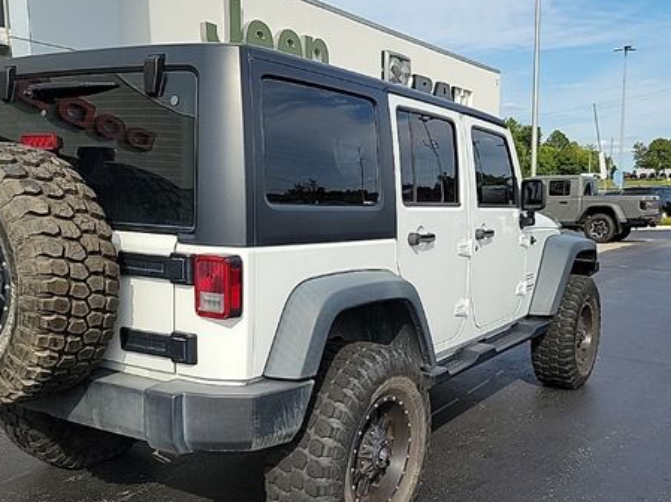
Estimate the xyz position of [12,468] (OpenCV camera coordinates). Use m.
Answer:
(-1.89, 1.28, 4.15)

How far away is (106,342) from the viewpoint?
2706 millimetres

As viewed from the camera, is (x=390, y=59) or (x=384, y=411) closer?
(x=384, y=411)

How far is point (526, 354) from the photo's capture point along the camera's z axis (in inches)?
266

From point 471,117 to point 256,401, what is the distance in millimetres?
2597

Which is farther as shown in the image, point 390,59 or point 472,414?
point 390,59

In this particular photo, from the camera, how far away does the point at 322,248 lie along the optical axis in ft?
9.71

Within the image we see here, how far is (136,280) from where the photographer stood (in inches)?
111

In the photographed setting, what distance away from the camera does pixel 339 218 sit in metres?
3.06

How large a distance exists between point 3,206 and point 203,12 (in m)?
11.7

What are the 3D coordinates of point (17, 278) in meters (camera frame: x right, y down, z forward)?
(-1.11, 0.10, 2.52)

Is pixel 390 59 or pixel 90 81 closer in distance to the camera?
pixel 90 81

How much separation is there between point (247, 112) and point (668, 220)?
29.2 meters

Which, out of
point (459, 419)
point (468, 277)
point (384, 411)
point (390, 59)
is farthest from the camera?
point (390, 59)

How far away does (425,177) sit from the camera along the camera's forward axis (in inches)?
147

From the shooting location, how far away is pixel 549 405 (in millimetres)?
5149

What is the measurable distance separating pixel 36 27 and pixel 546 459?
32.7ft

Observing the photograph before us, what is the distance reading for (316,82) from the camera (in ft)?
9.98

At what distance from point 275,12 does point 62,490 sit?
509 inches

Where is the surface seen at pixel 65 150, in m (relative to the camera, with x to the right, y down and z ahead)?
(-1.16, -0.43, 3.13)

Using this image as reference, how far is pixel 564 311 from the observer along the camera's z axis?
17.0 ft

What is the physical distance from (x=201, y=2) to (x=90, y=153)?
11114mm

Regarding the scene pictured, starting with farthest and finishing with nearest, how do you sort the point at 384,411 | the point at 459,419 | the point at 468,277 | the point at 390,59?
the point at 390,59 → the point at 459,419 → the point at 468,277 → the point at 384,411
